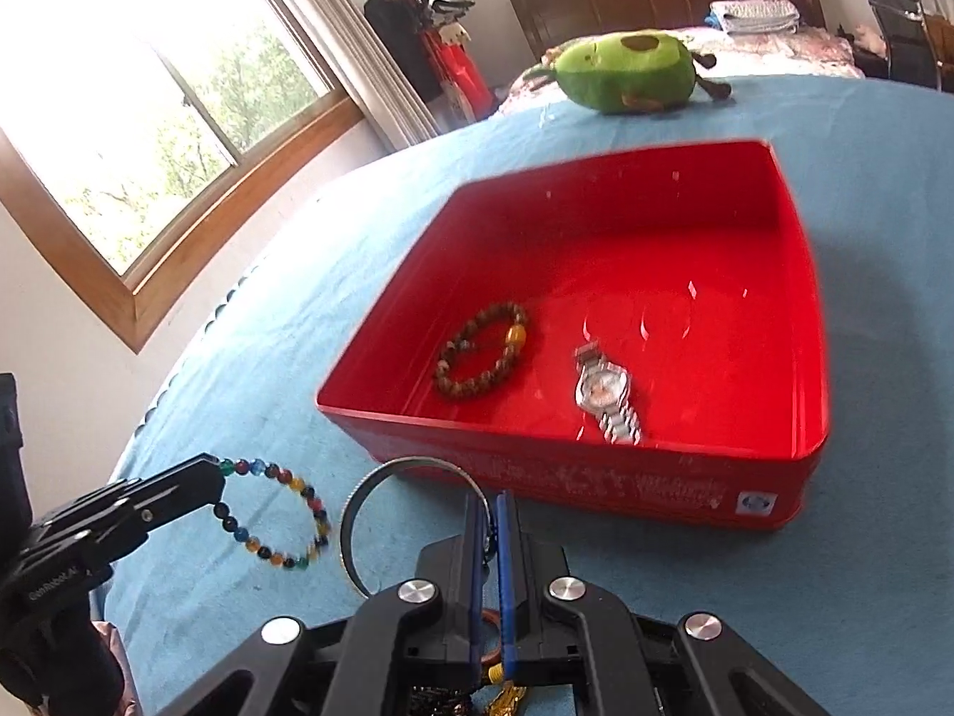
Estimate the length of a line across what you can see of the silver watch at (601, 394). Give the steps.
Physical size: about 3.0 cm
Endpoints: (576, 400), (629, 389)
Apparent size = sqrt((629 - 576)^2 + (400 - 389)^2) = 54 px
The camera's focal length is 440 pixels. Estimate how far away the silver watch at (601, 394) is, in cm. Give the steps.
Distance from the camera = focal length * physical size / apparent size = 440 * 3.0 / 54 = 24.4 cm
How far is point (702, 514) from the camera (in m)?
0.164
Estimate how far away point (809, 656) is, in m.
0.117
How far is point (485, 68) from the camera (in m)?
2.219
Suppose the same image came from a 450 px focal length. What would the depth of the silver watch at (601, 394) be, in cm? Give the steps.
Distance from the camera = focal length * physical size / apparent size = 450 * 3.0 / 54 = 25.0 cm
